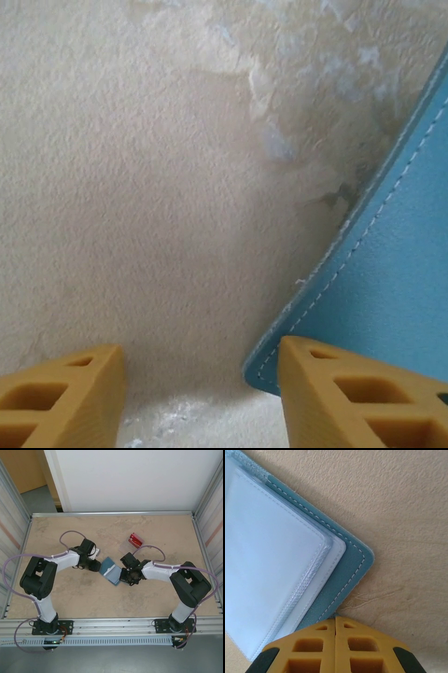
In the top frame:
Straight-line range from the fingertips to the cover at (x=432, y=252): 6 cm.
